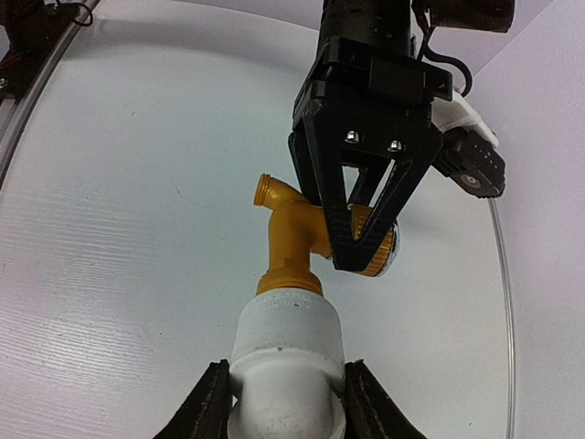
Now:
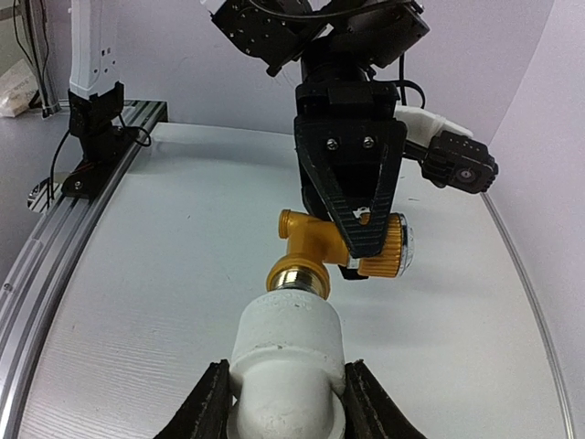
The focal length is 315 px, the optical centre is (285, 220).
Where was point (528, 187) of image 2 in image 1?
[517, 127]
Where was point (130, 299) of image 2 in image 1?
[64, 224]
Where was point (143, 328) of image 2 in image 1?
[81, 260]
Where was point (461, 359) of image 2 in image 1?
[426, 301]
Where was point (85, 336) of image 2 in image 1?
[18, 275]
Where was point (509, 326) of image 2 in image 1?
[476, 269]
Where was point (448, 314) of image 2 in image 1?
[419, 249]
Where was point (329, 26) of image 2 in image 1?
moved
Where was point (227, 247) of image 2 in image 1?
[177, 152]
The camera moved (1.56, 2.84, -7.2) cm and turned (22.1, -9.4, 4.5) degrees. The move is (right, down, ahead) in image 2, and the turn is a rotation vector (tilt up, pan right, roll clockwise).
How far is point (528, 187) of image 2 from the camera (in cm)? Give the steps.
Match in image 1: (517, 127)
Lens distortion: too large to triangulate
Depth ≈ 50.0 cm
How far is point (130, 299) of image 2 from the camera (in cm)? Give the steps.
Match in image 1: (64, 224)
Lens distortion: too large to triangulate
Depth ≈ 34.5 cm
